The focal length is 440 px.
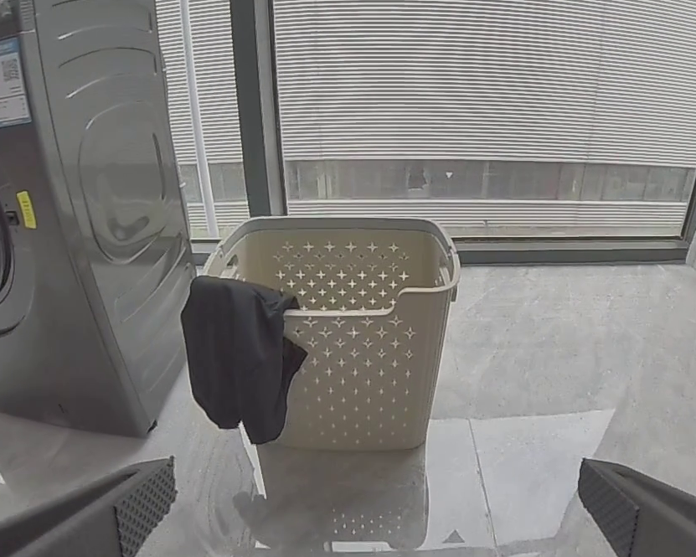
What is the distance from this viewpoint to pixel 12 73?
16.82 inches

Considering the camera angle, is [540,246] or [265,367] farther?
[540,246]

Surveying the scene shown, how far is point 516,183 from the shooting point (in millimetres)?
1275

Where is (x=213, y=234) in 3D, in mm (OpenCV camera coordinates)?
(-438, -139, 1377)

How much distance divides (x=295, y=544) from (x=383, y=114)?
3.476 feet

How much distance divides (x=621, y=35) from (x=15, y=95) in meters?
1.427

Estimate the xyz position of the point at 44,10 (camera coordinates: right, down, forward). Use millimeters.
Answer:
(-397, -337, 431)

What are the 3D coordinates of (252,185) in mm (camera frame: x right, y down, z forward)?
(-262, -252, 1157)

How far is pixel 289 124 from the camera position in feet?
3.950

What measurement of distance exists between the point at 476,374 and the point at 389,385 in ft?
1.099

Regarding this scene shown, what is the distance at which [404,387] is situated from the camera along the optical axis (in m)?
0.661

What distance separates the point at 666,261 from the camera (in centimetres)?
129.7

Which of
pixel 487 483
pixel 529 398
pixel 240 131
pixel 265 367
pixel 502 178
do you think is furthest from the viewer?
pixel 502 178

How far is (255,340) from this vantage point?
568 mm

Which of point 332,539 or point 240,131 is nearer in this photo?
point 332,539

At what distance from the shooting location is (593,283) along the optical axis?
1205mm

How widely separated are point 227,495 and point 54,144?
59.7 centimetres

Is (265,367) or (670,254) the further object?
(670,254)

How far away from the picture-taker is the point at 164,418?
82.6 centimetres

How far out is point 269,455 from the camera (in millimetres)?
754

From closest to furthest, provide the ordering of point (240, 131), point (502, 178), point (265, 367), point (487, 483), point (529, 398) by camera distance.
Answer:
point (265, 367), point (487, 483), point (529, 398), point (240, 131), point (502, 178)

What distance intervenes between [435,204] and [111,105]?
0.963 metres

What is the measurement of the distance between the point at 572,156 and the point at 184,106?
1.177 metres
